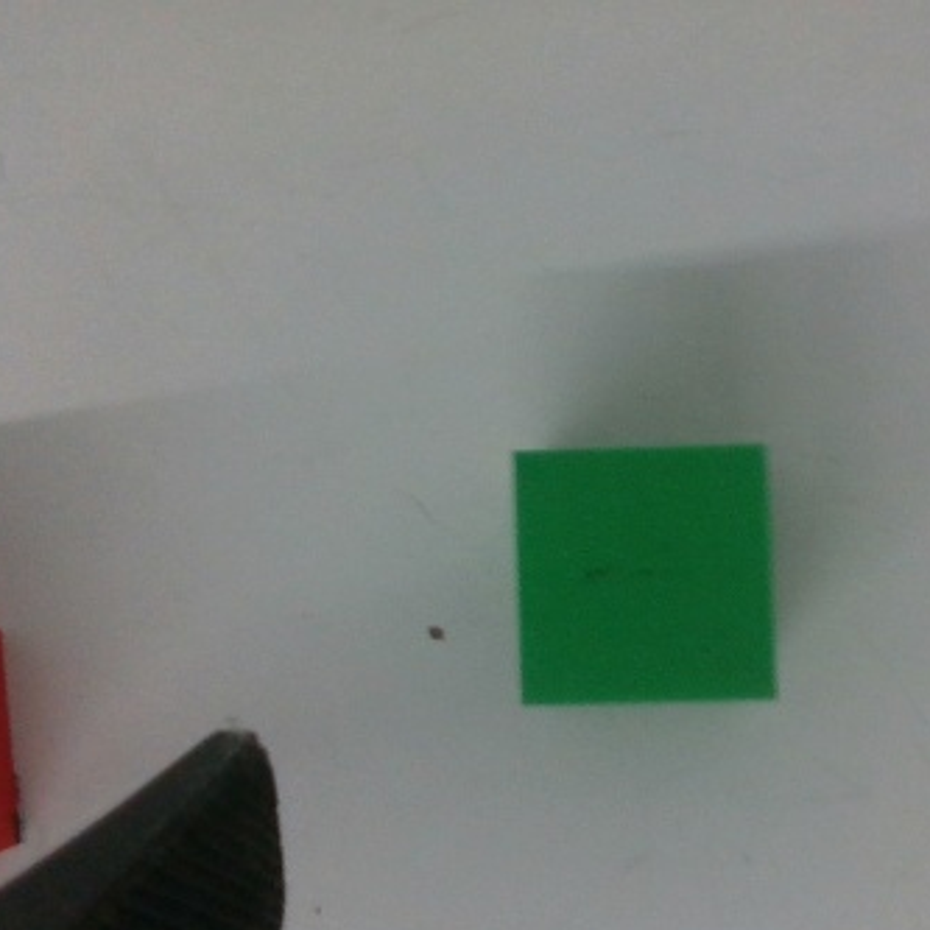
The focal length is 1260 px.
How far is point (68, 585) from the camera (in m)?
0.297
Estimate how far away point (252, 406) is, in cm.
29.8
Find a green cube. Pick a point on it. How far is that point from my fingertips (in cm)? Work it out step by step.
Where the fingertips would meet: pixel (660, 837), depth ≈ 11.9 cm
Green cube: pixel (646, 576), depth ≈ 24.5 cm
Ahead = object depth - fingertip depth = 24.5 - 11.9 = 12.6 cm
Right of the fingertips ≈ 0.4 cm
Down from the fingertips ≈ -1.7 cm
Total distance = sqrt(ahead^2 + right^2 + down^2) = sqrt(12.6^2 + 0.4^2 + (-1.7)^2) = 12.7 cm
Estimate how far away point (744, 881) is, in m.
0.291
